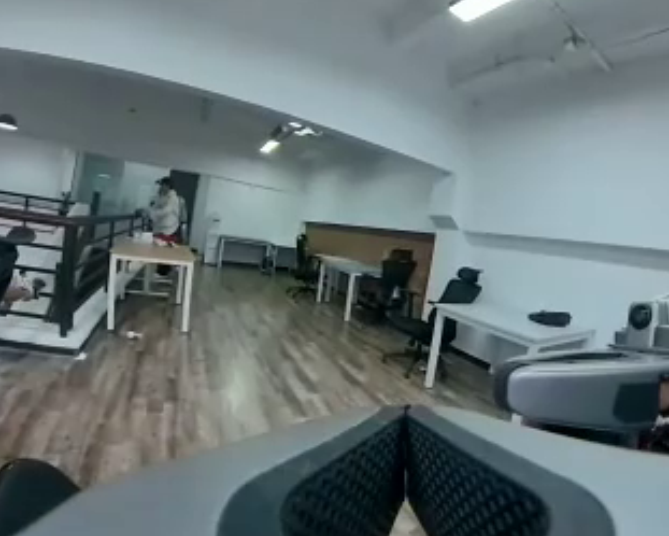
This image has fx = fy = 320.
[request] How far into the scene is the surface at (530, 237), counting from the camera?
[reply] approximately 2783 mm
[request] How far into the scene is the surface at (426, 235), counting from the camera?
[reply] approximately 4240 mm
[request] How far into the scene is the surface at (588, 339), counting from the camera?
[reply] approximately 2194 mm
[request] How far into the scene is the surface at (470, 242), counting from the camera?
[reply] approximately 3512 mm
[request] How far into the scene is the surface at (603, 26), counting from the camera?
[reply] approximately 1629 mm
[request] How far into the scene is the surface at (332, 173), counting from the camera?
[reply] approximately 6330 mm
